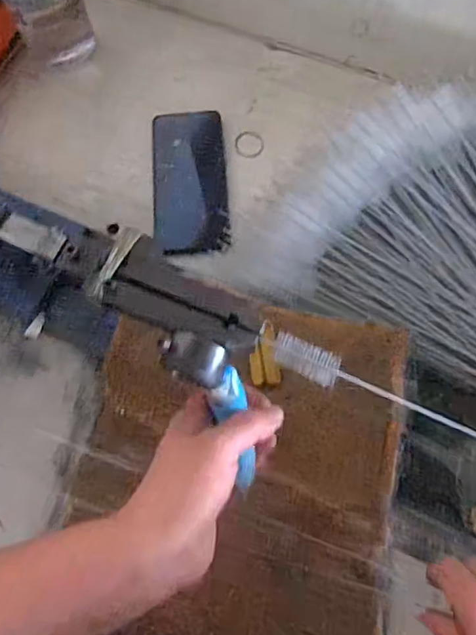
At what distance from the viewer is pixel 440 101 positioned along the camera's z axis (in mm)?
412

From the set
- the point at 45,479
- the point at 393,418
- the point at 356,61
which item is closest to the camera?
the point at 393,418

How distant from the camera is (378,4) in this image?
18.10 inches

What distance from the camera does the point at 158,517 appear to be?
300 millimetres

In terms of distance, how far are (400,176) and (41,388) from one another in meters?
0.370

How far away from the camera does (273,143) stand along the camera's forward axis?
514mm

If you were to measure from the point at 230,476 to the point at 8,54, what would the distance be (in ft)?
1.695

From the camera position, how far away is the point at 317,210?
41.8cm

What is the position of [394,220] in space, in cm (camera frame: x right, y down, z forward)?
(13.5, -8.7, 42.4)

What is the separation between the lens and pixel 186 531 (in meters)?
0.302

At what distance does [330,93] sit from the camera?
517 mm

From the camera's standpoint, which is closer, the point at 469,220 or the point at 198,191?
the point at 469,220

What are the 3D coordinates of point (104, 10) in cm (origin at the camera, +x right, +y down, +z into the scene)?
(-16.1, -36.9, 53.2)

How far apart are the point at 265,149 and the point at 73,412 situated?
322mm

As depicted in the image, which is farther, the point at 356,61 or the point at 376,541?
the point at 356,61

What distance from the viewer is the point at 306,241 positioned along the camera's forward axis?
0.423 m

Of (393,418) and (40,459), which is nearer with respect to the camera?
(393,418)

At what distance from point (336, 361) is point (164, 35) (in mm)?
467

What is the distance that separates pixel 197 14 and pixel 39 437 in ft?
1.630

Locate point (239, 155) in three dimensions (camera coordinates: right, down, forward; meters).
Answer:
(0.002, -0.178, 0.513)

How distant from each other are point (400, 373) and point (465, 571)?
0.127 meters

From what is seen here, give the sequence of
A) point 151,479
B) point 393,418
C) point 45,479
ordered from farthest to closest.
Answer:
1. point 45,479
2. point 393,418
3. point 151,479

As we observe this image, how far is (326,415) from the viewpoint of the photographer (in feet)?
1.347
